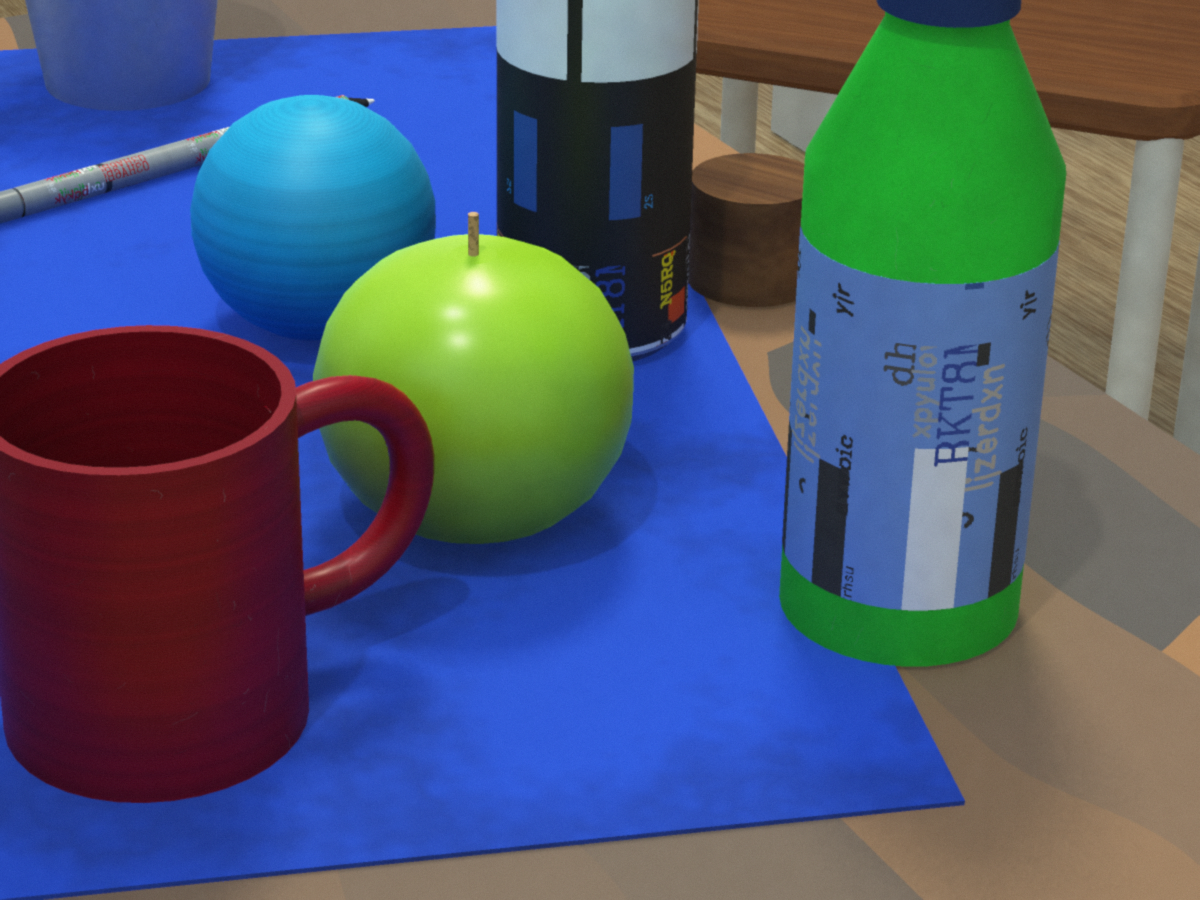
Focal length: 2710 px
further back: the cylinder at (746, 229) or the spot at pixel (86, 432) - the cylinder at (746, 229)
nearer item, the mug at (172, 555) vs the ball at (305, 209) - the mug
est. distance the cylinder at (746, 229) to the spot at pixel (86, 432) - 24.0 cm
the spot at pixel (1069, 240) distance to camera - 251.6 cm
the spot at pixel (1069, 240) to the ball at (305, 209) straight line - 188.6 cm
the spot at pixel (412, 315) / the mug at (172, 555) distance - 10.7 cm
